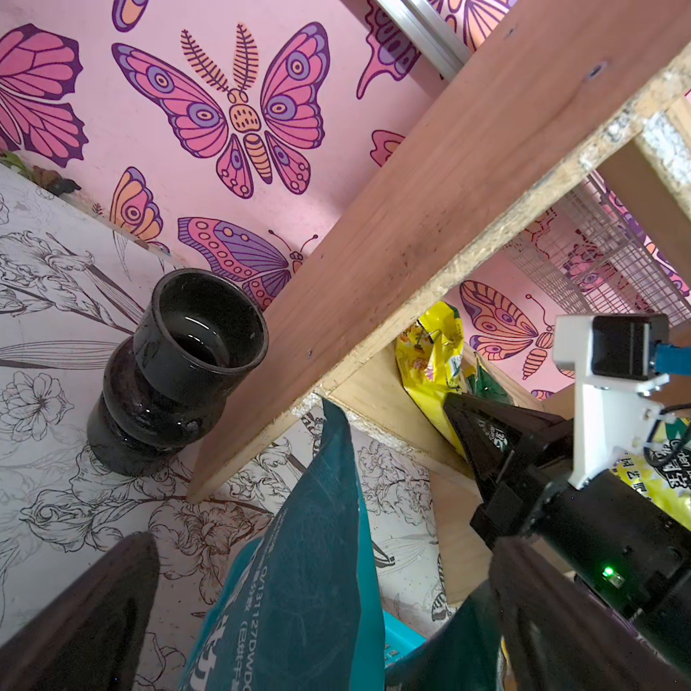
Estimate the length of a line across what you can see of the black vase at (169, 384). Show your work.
Real size ≈ 19.1 cm
Endpoints: (115, 471), (233, 284)
Size in the image = √((233 - 115)² + (471 - 284)²) = 221 px
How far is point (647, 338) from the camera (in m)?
0.186
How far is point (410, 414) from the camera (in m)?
0.312
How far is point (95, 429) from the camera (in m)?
0.342
